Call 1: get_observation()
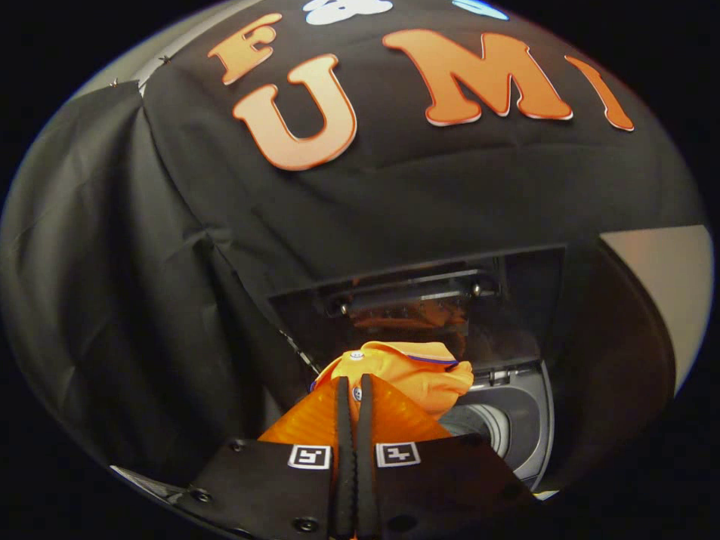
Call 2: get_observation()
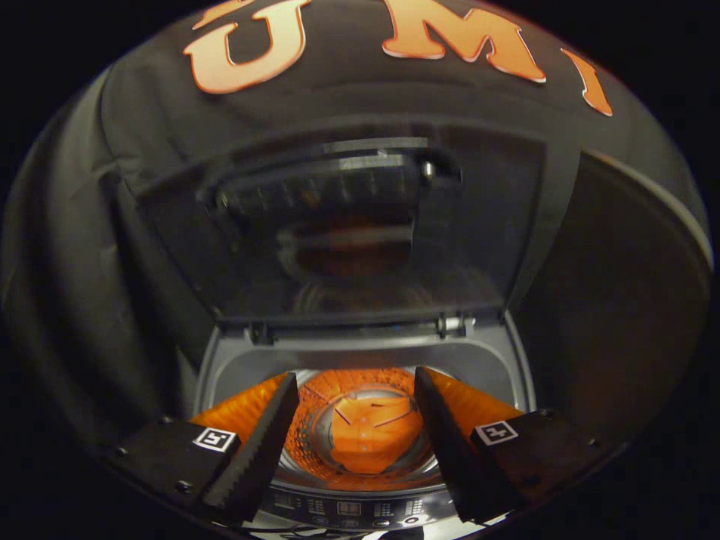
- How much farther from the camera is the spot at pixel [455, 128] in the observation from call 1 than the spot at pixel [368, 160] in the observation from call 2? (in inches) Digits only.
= 9.2
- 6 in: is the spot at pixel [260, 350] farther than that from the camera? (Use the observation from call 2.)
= Yep
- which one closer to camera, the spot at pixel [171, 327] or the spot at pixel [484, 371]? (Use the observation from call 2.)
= spot at pixel [484, 371]
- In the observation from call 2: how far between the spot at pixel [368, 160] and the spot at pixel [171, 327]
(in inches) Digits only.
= 29.8
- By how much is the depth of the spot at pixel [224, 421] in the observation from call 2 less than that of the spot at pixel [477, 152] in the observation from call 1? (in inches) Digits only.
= 13.8
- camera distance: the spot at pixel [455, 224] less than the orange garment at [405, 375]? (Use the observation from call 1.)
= Nope
